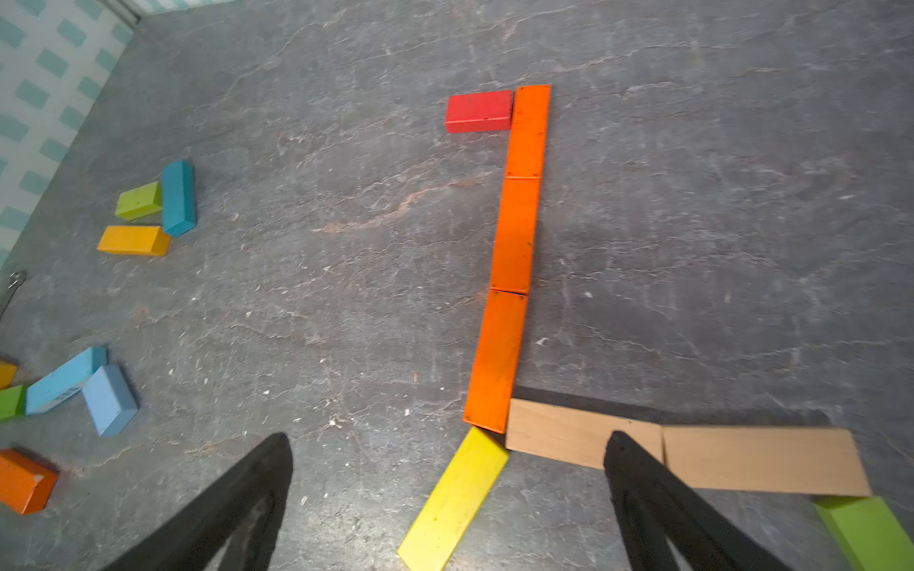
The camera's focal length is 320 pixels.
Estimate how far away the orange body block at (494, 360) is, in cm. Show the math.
Real size ≈ 2.9 cm
Opposite edges: (475, 357), (517, 365)
Size in pixels = √((517 - 475)² + (365 - 357)²) = 43 px
Depth = focal length × real size / size in pixels = 320 × 2.9 / 43 = 21.6 cm
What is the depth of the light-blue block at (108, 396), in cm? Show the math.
Real size ≈ 6.4 cm
Opposite edges: (98, 369), (121, 430)
Size in pixels = √((121 - 98)² + (430 - 369)²) = 65 px
Depth = focal length × real size / size in pixels = 320 × 6.4 / 65 = 31.5 cm
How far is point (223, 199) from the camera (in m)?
0.367
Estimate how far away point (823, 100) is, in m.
0.233
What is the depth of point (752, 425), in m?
0.191
